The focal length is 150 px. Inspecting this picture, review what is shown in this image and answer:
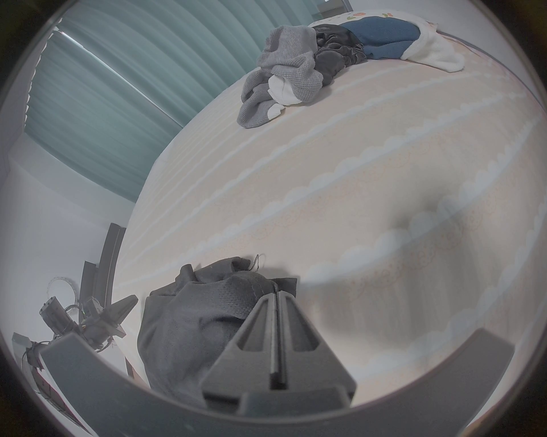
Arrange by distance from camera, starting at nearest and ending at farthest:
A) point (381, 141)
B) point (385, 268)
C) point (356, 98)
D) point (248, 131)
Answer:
1. point (385, 268)
2. point (381, 141)
3. point (356, 98)
4. point (248, 131)

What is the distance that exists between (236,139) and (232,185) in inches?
4.89

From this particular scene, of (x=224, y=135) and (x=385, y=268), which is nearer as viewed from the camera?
(x=385, y=268)

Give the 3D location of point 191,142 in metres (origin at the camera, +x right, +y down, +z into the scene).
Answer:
(-0.310, -0.288, 0.478)

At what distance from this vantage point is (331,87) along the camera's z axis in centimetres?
18.8

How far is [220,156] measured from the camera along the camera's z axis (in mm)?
270

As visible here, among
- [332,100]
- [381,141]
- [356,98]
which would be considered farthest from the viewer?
[332,100]

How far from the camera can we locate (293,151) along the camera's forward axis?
167mm

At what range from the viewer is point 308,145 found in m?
0.159

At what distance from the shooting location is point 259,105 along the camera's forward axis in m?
0.250

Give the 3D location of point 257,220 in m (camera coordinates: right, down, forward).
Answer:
(-0.017, 0.002, 0.154)

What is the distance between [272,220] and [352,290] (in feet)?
0.300

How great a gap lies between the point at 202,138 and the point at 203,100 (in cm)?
107.0

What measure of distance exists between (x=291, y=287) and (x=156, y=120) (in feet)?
5.877

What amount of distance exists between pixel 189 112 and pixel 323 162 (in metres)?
1.565

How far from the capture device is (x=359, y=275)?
0.089 metres

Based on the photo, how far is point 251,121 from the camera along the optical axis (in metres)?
0.247

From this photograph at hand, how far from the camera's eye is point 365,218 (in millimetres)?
101

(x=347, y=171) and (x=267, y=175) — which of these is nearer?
(x=347, y=171)

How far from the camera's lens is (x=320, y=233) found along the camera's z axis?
4.55 inches

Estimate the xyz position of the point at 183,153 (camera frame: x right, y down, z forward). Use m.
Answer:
(-0.352, -0.255, 0.488)

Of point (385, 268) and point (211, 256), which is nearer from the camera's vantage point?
point (385, 268)

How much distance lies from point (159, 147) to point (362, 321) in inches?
78.52
